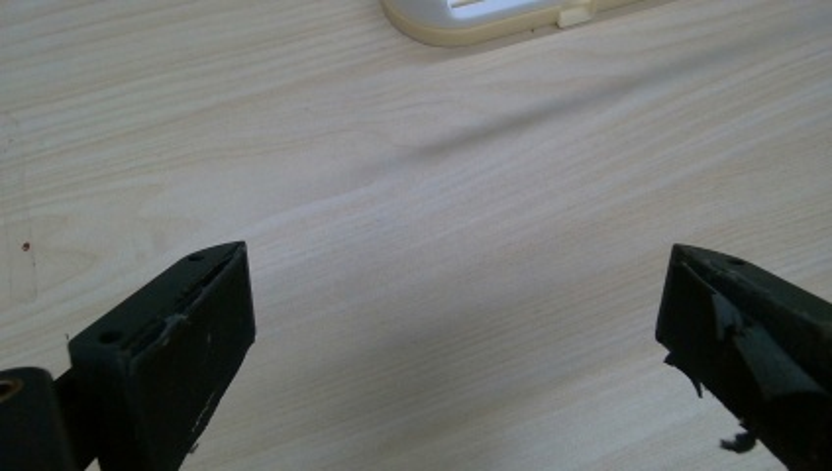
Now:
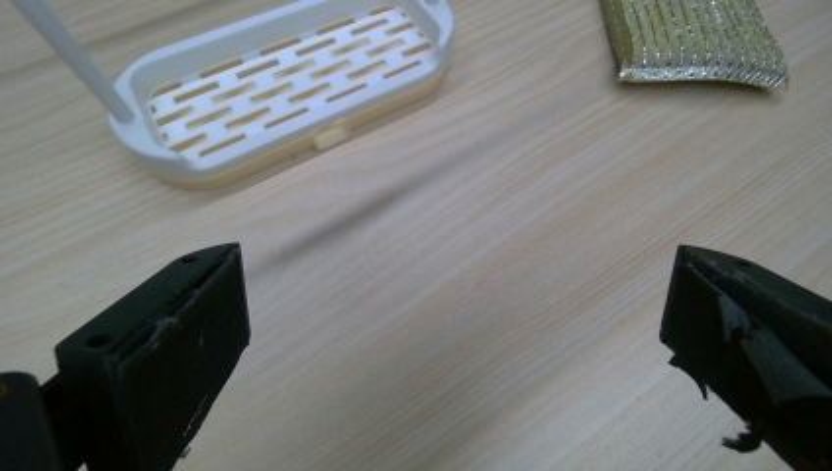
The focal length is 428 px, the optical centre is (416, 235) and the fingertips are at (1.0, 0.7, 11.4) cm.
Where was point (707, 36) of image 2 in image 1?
out of view
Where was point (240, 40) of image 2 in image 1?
out of view
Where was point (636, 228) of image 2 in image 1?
out of view
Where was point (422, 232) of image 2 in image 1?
[663, 123]
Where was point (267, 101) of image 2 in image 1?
out of view
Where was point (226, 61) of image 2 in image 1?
out of view
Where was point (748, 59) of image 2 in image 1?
out of view
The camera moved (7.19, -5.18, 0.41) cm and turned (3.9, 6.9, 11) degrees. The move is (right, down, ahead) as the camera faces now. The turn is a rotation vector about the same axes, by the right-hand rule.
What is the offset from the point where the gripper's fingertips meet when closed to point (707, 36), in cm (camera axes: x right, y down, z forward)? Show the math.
Same point in image 1: out of view, so can't triangulate
Depth by eye ≈ 23.5 cm
Right of the camera ≈ 16.2 cm
Down from the camera ≈ -11.1 cm
Offset = (right, down, depth) - fingertips = (16.2, -11.1, 23.5) - (1.0, 0.7, 11.4) = (15.2, -11.8, 12.1) cm
Between the fingers? no
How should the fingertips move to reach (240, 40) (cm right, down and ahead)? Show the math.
Same point in image 1: out of view, so can't triangulate
Depth by eye ≈ 21.0 cm
Right of the camera = (x - centre x) × depth / focal length = (240 - 416) × 21.0 / 428 = -8.6 cm
Down from the camera = (y - centre y) × depth / focal length = (40 - 235) × 21.0 / 428 = -9.6 cm
Offset = (right, down, depth) - fingertips = (-8.6, -9.6, 21.0) - (1.0, 0.7, 11.4) = (-9.6, -10.3, 9.6) cm
Between the fingers? no
